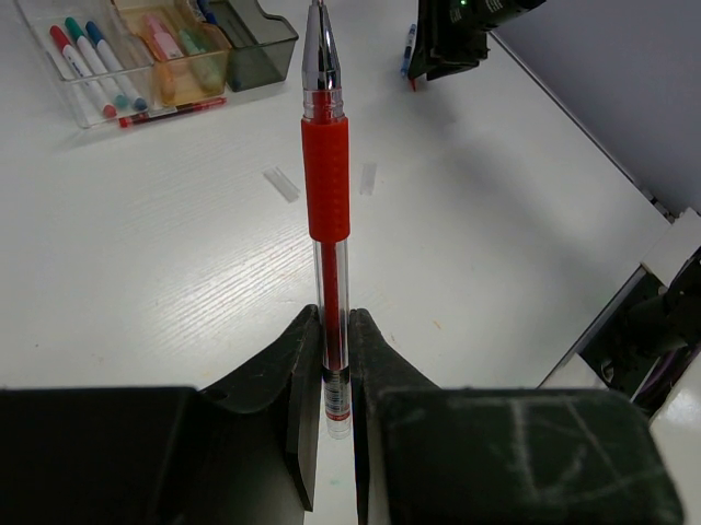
Is the spot at column 341, row 147 in excess of 130 mm from the lens?
(A) Yes
(B) No
Answer:
B
Compute the norm of the vector from the spot at column 436, row 222 to the spot at column 341, row 147.
(A) 421 mm
(B) 746 mm
(C) 1323 mm
Answer:
A
the spot at column 436, row 222 or the spot at column 583, row 167 nearer to camera
(A) the spot at column 436, row 222
(B) the spot at column 583, row 167
Answer:
A
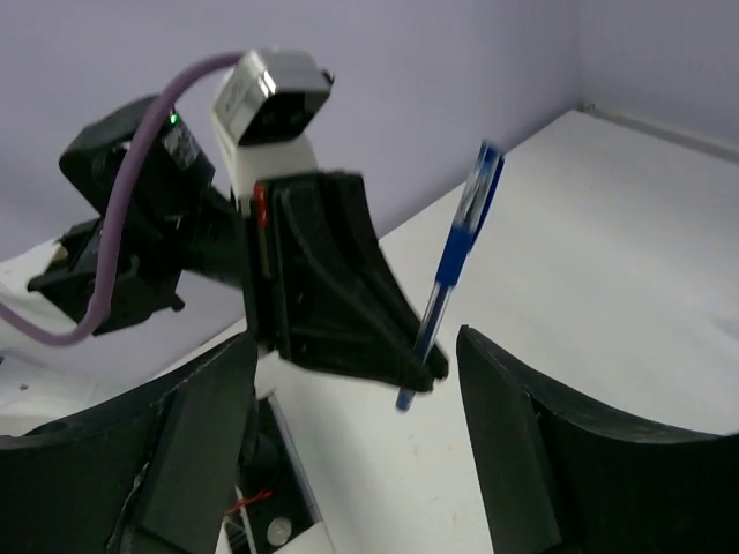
Is the spot at column 171, row 451 in excess of 40 mm from the lens?
(A) No
(B) Yes
Answer:
B
Compute the norm of the vector from the spot at column 183, row 352 to the spot at column 652, row 413.
(A) 999 mm
(B) 697 mm
(C) 486 mm
(D) 1432 mm
Answer:
B
the spot at column 10, row 200 or the spot at column 566, row 522 nearer to camera
(A) the spot at column 10, row 200
(B) the spot at column 566, row 522
Answer:
B
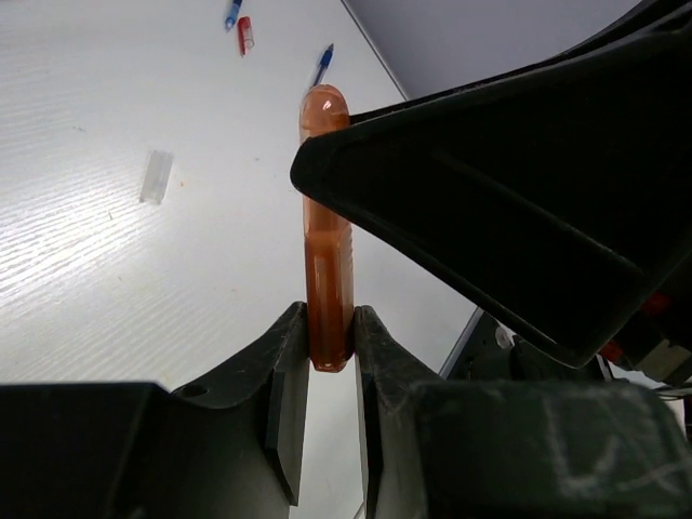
Is the spot at column 367, row 221 in excess of 200 mm from the lens?
(A) Yes
(B) No
Answer:
B
Compute the norm of the vector from the spot at column 184, row 143 to the spot at column 62, row 353.
(A) 267 mm
(B) 183 mm
(C) 125 mm
Answer:
B
the spot at column 62, row 353 or the spot at column 184, row 143 nearer to camera
(A) the spot at column 184, row 143
(B) the spot at column 62, row 353
Answer:
B
